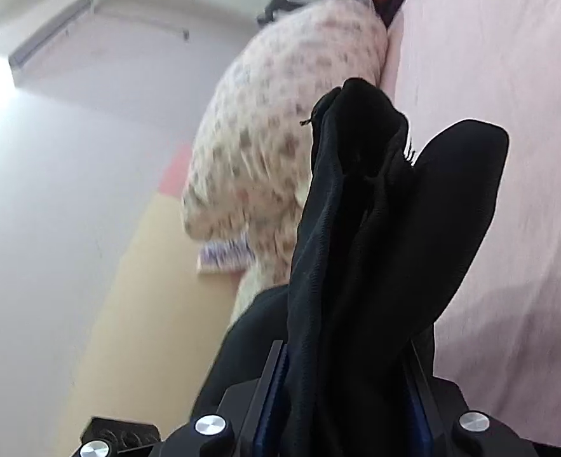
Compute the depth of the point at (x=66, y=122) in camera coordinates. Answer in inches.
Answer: about 67.6in
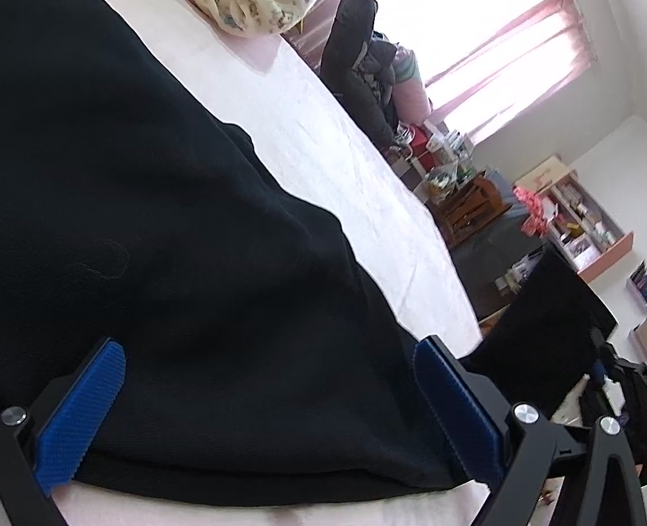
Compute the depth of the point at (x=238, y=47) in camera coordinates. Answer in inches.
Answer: about 19.5in
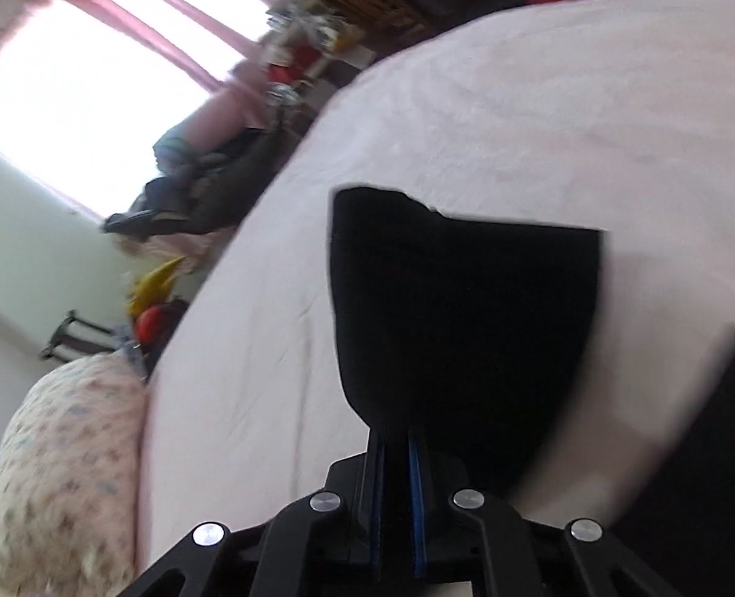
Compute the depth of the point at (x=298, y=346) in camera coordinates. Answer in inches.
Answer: about 15.4in
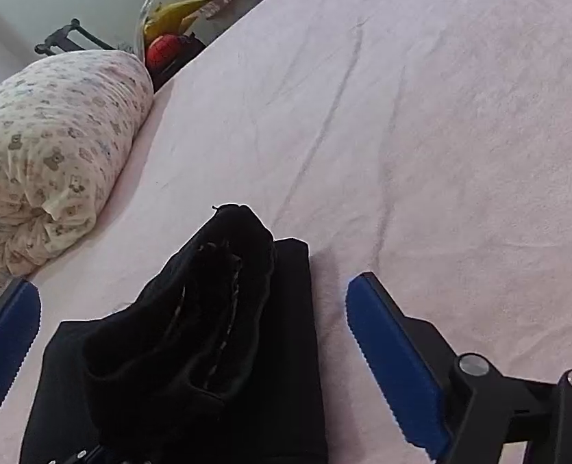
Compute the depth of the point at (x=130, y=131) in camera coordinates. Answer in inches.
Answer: about 37.9in
